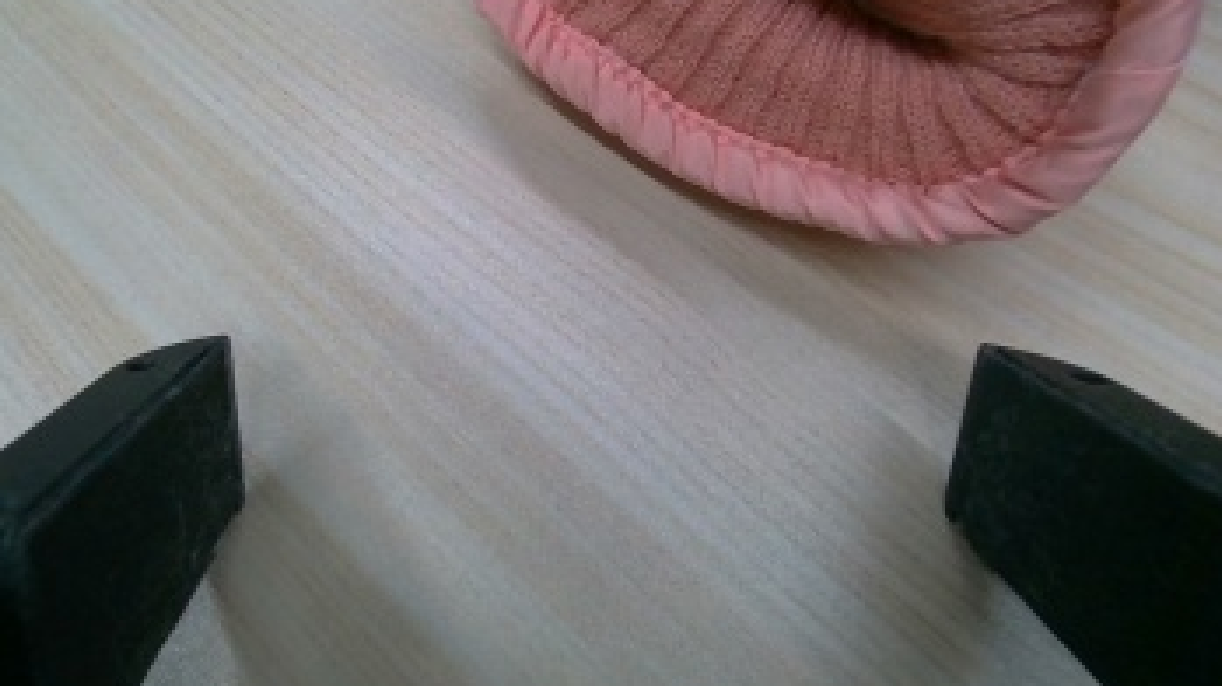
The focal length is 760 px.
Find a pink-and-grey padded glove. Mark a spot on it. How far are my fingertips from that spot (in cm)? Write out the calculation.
Where the fingertips would meet: at (576, 369), depth ≈ 11.2 cm
Pink-and-grey padded glove: at (828, 50), depth ≈ 9.9 cm
Ahead = object depth - fingertip depth = 9.9 - 11.2 = -1.3 cm
Right of the fingertips ≈ 3.2 cm
Down from the fingertips ≈ -4.3 cm
Straight-line distance = √(ahead² + right² + down²) = √((-1.3)² + 3.2² + (-4.3)²) = 5.5 cm
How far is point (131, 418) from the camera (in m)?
0.064
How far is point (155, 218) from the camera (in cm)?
11.9
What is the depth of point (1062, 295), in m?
0.112
